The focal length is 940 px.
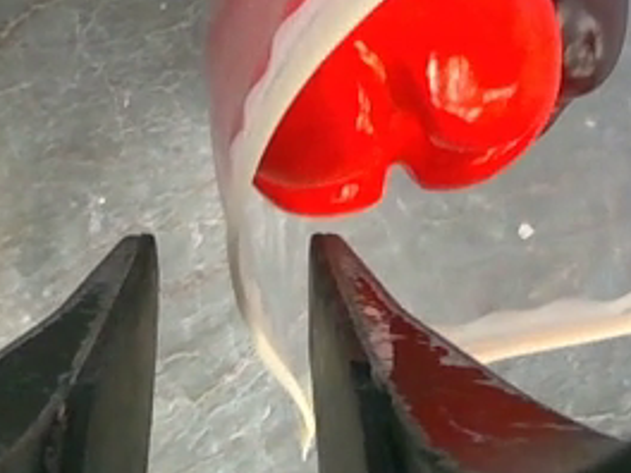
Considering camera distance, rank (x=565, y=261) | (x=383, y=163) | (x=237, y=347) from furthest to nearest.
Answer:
1. (x=565, y=261)
2. (x=237, y=347)
3. (x=383, y=163)

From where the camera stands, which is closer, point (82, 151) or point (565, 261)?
point (82, 151)

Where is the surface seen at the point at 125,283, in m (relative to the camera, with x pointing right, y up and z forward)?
(-0.025, -0.006, 0.120)

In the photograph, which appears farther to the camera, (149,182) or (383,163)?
(149,182)

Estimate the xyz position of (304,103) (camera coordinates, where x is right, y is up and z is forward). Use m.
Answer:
(-0.002, 0.021, 0.146)

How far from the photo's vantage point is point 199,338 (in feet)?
0.898

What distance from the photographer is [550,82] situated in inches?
6.34

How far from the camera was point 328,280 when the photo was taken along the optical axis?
0.125 meters

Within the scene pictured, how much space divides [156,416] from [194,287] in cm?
3.8

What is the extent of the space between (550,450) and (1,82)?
19.0 centimetres

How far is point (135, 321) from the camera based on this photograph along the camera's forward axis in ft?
0.380

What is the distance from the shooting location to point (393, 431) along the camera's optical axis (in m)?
0.082

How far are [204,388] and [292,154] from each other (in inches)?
5.52

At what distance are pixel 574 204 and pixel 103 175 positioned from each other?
200mm

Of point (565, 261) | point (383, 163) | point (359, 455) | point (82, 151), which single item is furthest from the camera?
point (565, 261)

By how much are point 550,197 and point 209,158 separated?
0.154m

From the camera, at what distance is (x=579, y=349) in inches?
15.07

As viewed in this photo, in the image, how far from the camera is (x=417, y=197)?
1.050ft

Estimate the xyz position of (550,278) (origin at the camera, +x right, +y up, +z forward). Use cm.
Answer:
(8.9, -1.5, 36.8)

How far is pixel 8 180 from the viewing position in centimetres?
23.2

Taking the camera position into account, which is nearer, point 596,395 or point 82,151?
point 82,151

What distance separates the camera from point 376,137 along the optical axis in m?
0.150

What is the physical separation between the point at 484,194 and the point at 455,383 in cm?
25.4
